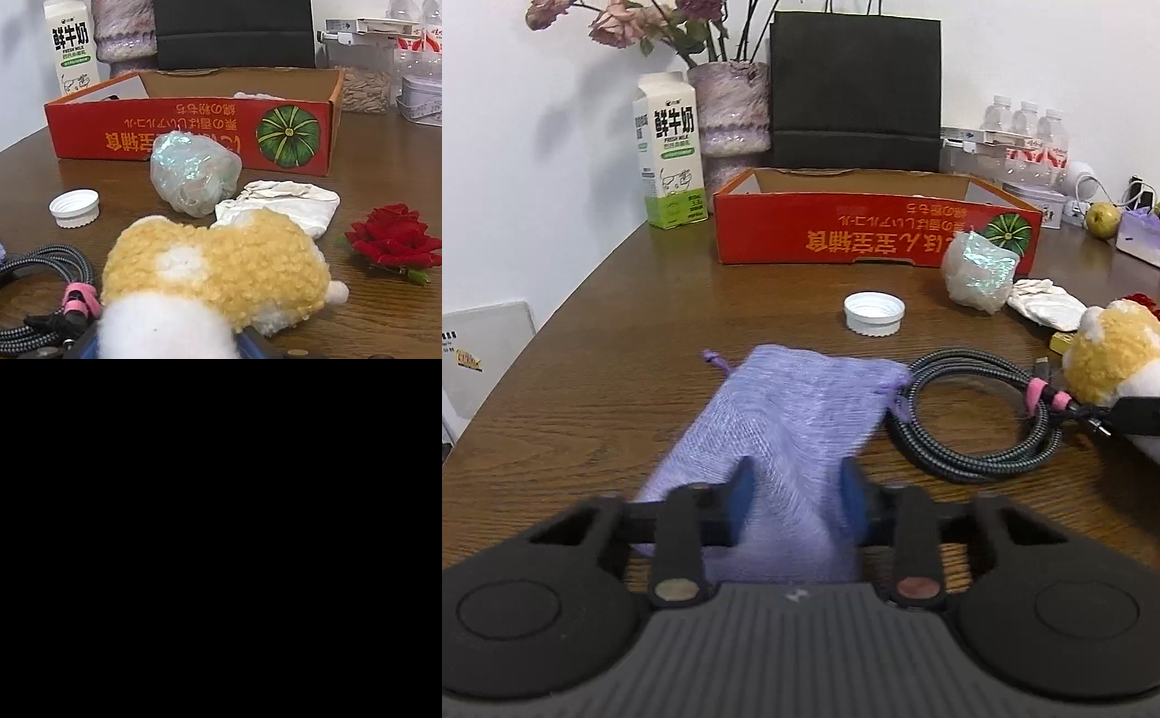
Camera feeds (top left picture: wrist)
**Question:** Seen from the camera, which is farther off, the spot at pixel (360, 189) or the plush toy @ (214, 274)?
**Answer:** the spot at pixel (360, 189)

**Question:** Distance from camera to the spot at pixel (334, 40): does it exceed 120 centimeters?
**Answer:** nope

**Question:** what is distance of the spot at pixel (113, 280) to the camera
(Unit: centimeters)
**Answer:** 13.5 centimeters

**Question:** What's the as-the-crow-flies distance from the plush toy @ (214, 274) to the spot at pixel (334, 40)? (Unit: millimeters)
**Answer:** 489 millimeters

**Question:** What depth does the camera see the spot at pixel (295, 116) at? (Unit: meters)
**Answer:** 0.330 meters

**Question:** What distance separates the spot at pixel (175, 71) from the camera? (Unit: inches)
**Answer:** 23.2 inches

